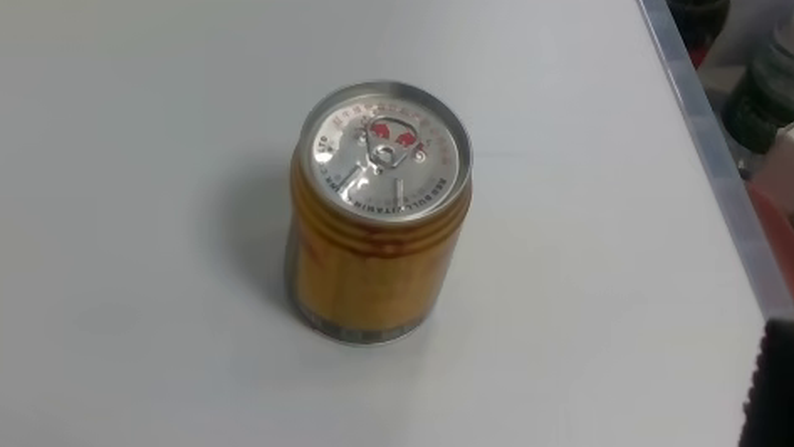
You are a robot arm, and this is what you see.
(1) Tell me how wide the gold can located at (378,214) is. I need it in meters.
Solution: Around 0.061 meters, I'd say.
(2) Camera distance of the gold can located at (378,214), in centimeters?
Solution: That's 33.5 centimeters.
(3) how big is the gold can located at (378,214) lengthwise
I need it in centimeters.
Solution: Roughly 10.3 centimeters at its longest.
